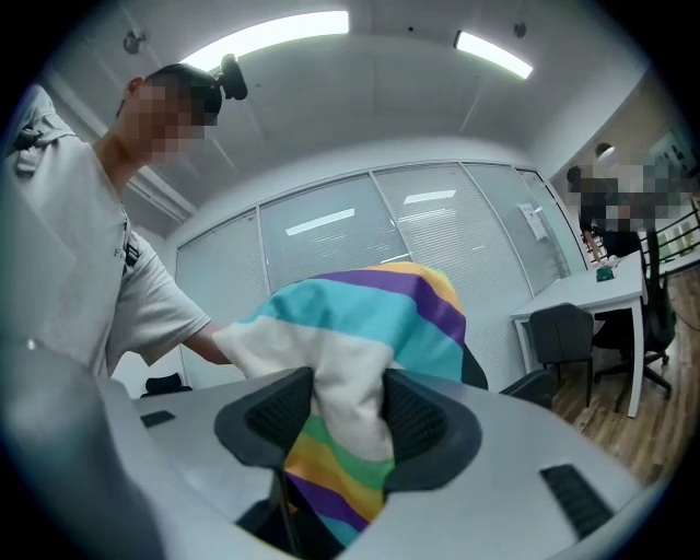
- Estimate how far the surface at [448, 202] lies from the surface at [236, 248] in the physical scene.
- Looks like 1.90 metres.
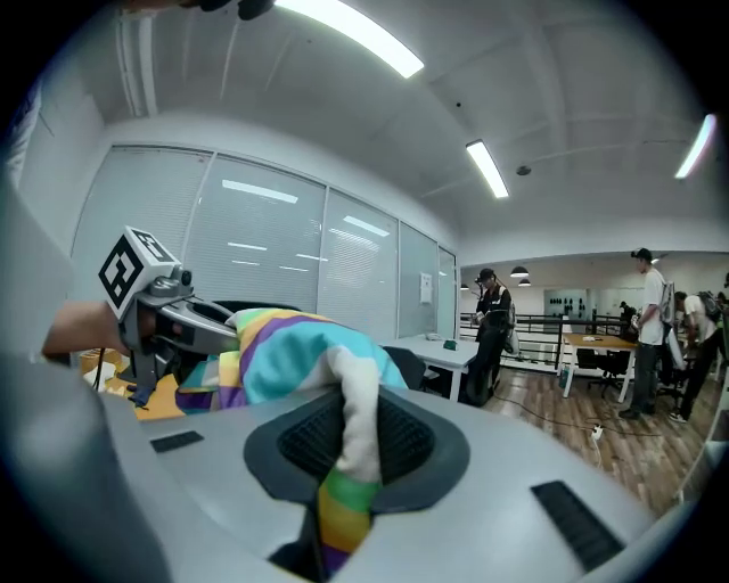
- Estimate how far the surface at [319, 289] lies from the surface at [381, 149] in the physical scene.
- Looks like 2.20 metres.
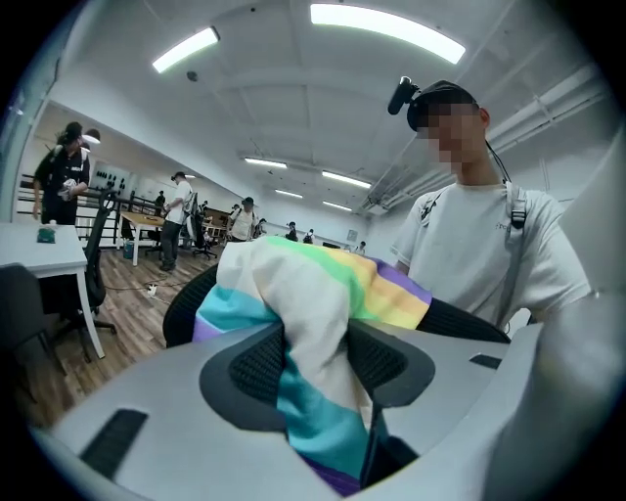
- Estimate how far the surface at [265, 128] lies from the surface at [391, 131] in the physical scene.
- Looks like 2.90 metres.
